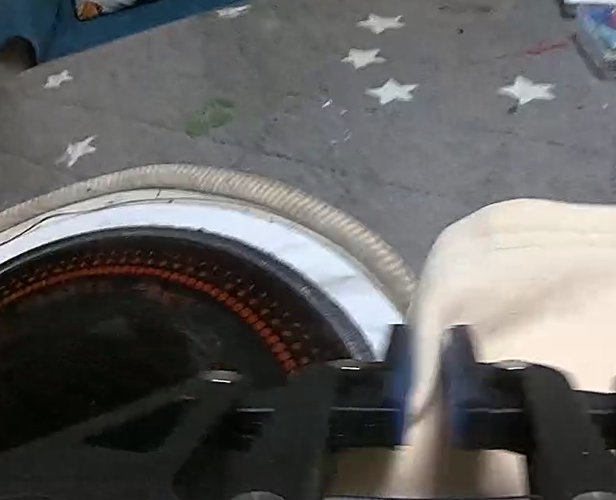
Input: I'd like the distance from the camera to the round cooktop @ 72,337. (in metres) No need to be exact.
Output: Roughly 0.22 metres.
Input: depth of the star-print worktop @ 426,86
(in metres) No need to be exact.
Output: Approximately 0.30 metres.
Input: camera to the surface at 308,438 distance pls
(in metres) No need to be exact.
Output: The camera is 0.08 metres from the surface at 308,438.
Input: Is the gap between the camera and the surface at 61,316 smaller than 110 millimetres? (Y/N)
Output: N
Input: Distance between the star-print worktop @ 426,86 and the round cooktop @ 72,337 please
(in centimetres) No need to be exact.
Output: The distance is about 21 centimetres.
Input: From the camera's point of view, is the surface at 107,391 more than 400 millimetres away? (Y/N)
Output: N
